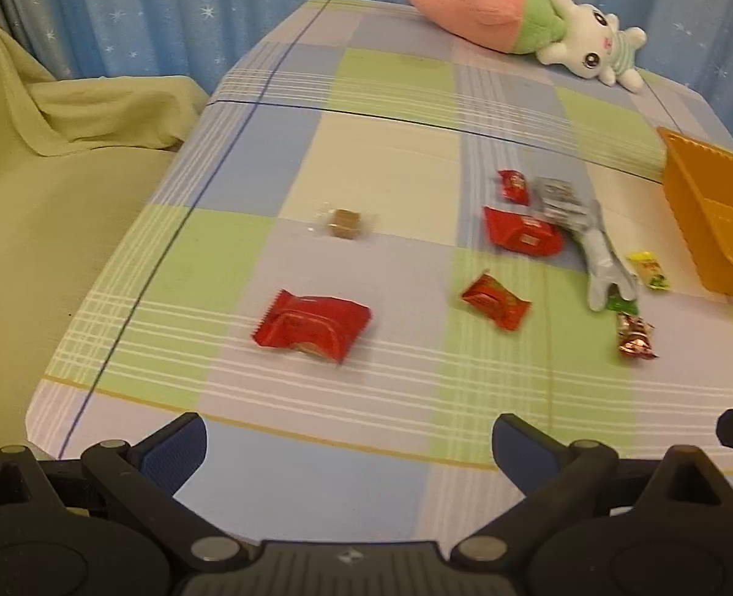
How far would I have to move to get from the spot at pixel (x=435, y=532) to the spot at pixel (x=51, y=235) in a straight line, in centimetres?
approximately 93.8 centimetres
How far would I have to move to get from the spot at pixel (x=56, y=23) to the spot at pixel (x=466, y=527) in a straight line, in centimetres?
approximately 134.2 centimetres
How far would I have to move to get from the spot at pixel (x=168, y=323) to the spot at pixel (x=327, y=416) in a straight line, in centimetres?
approximately 13.3 centimetres
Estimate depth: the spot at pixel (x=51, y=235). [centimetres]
approximately 79.4 centimetres
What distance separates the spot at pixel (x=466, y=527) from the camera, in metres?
approximately 0.238 metres
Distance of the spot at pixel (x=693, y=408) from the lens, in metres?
approximately 0.290 metres
